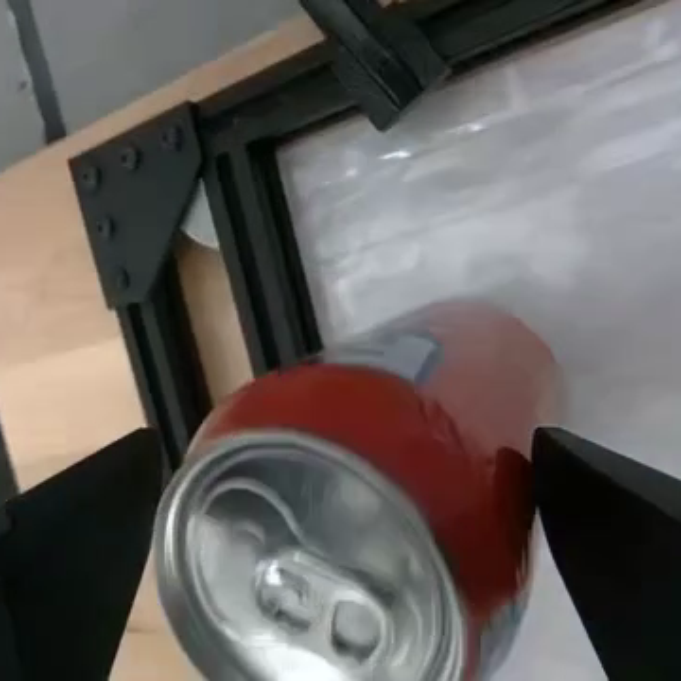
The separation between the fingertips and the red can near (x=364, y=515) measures 2.0 centimetres.
